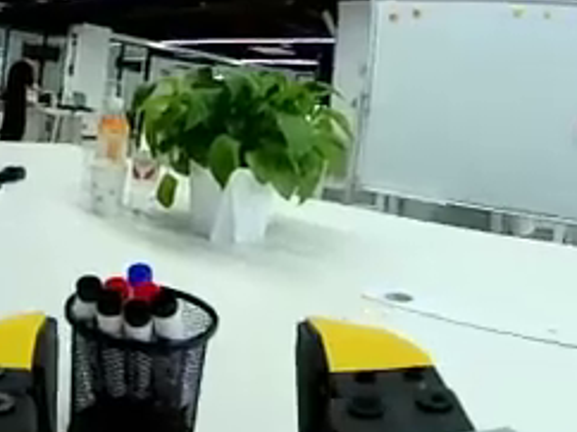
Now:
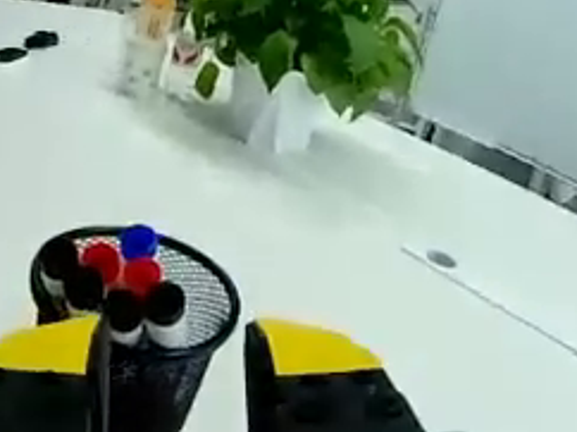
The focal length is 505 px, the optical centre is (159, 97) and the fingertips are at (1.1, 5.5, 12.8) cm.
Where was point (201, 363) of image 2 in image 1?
[199, 356]
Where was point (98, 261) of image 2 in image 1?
[115, 287]
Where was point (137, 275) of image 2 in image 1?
[143, 292]
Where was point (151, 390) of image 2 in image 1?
[158, 383]
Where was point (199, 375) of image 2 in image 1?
[199, 369]
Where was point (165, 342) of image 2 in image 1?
[169, 334]
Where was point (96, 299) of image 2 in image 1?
[118, 309]
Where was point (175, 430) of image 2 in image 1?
[187, 427]
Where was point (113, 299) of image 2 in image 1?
[128, 306]
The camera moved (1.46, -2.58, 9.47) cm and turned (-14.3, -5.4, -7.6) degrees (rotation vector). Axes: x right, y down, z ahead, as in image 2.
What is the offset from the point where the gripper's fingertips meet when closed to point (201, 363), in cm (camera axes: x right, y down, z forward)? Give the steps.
Match in image 1: (199, 356)
Lens distortion: noticeable, but triangulation still works here
Without the rotation = (199, 356) rotated by (14.3, 5.4, 7.6) degrees = (218, 220)
Shift in y = 220 - 363 = -143 px
Pixels from centre = 220 - 97 = 123 px
Depth = (focal length * move down - pixels from centre * move ahead) / shift = (505 * (-2.58) - 123 * 9.47) / (-143) = (-1302.9 - 1164.81) / (-143) = -2467.71 / (-143) = 17.3 cm
Right of the camera ~ 1.6 cm
Down from the camera ~ 10.2 cm
From the fingertips = (right, down, depth) - fingertips = (1.6, 10.2, 17.3) - (1.1, 5.5, 12.8) = (0.5, 4.7, 4.5) cm
Between the fingers? no
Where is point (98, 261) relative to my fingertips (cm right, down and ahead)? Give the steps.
Match in image 1: (115, 287)
Lens distortion: small
Without the rotation = (115, 287) rotated by (14.3, 5.4, 7.6) degrees = (149, 149)
Shift in y = 149 - 261 = -112 px
Pixels from centre = 149 - 97 = 52 px
Depth = (focal length * move down - pixels from centre * move ahead) / shift = (505 * (-2.58) - 52 * 9.47) / (-112) = (-1302.9 - 492.44) / (-112) = -1795.34 / (-112) = 16.0 cm
Right of the camera ~ -2.0 cm
Down from the camera ~ 5.4 cm
From the fingertips = (right, down, depth) - fingertips = (-2.0, 5.4, 16.0) - (1.1, 5.5, 12.8) = (-3.1, -0.1, 3.2) cm
Between the fingers? no
